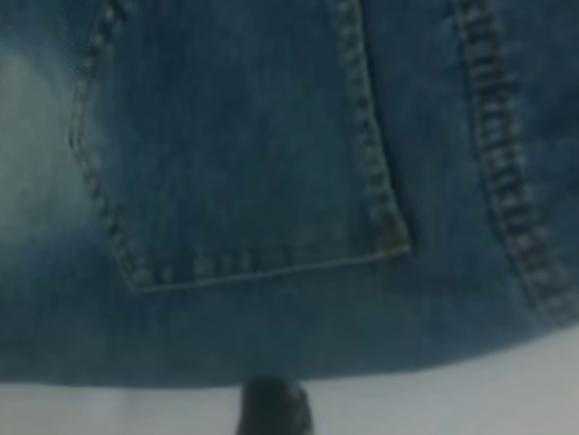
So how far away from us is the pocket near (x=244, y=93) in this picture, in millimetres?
342 mm
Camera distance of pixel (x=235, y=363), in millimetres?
343 mm
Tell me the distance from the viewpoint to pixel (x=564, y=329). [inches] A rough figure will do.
12 in
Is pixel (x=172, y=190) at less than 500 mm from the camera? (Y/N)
Y
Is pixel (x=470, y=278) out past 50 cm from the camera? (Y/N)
N
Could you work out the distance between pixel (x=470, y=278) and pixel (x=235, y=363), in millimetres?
86 mm
